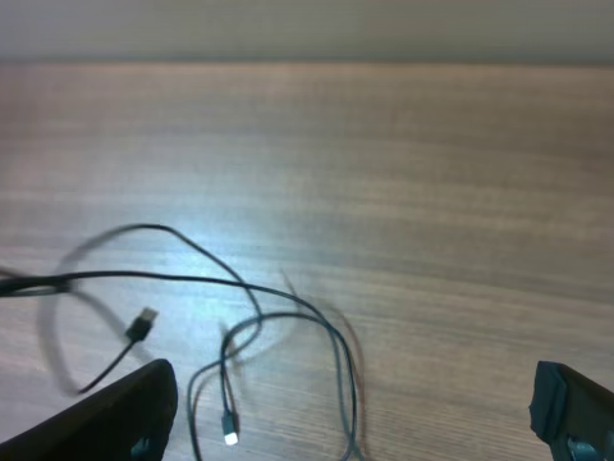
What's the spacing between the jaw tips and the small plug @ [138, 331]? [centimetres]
38.5 centimetres
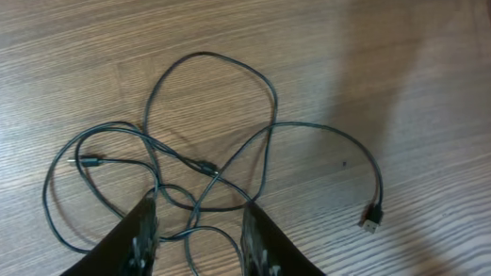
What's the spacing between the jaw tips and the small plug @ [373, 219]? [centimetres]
35.0 centimetres
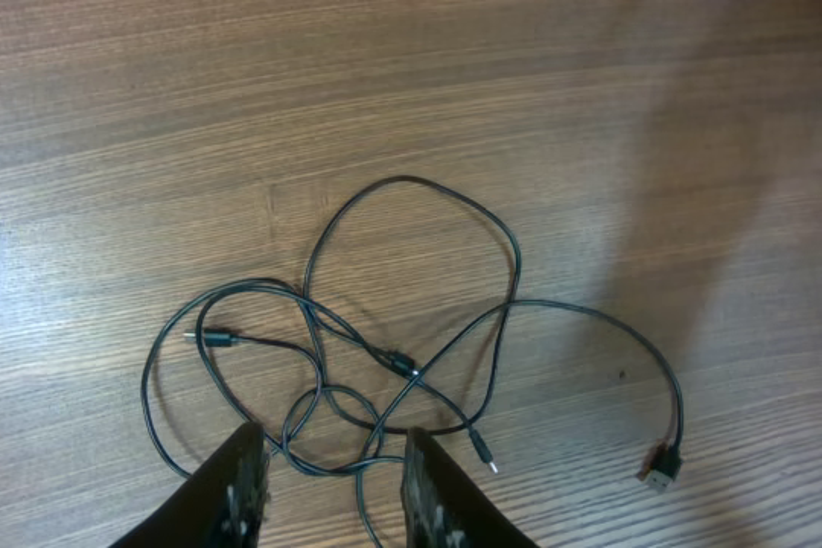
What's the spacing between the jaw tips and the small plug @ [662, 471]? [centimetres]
36.5 centimetres
